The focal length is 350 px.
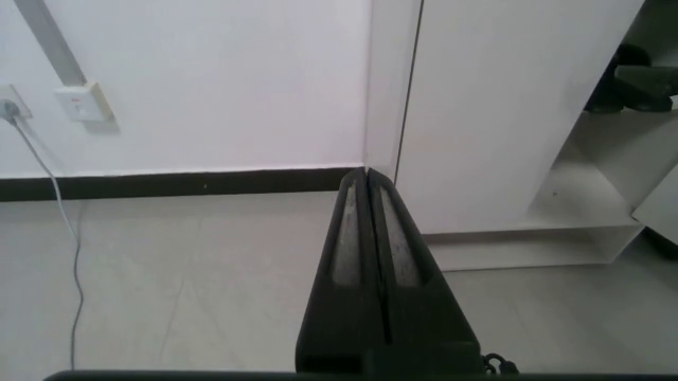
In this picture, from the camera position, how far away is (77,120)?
596 mm

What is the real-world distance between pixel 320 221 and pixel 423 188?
29.1 centimetres

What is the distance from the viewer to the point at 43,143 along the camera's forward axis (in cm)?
64.2

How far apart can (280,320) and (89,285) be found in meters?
0.352

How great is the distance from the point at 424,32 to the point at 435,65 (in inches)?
1.41

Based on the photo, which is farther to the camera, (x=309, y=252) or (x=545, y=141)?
(x=309, y=252)

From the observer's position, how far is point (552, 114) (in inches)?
15.45

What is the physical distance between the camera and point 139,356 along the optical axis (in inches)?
20.62

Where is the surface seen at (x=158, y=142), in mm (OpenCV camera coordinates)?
(-340, -98, 654)

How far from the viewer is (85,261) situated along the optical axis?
25.02 inches

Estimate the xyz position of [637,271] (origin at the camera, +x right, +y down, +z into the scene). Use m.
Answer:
(0.560, 0.145, 0.630)

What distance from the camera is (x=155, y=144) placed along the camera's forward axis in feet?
2.156

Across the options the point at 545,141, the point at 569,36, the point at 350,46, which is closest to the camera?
the point at 569,36

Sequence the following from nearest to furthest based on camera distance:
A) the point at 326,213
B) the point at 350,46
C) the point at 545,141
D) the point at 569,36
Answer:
the point at 569,36 → the point at 545,141 → the point at 350,46 → the point at 326,213

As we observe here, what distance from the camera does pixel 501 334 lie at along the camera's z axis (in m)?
0.550

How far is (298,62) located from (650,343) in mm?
732

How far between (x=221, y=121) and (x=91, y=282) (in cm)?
37.1

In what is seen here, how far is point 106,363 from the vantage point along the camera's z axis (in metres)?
0.516

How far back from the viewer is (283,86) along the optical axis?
23.43 inches

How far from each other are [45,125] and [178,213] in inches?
10.87

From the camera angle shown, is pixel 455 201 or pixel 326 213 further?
pixel 326 213

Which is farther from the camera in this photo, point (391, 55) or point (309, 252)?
point (309, 252)

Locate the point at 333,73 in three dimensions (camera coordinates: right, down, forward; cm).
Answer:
(-0.6, -20.4, 58.3)
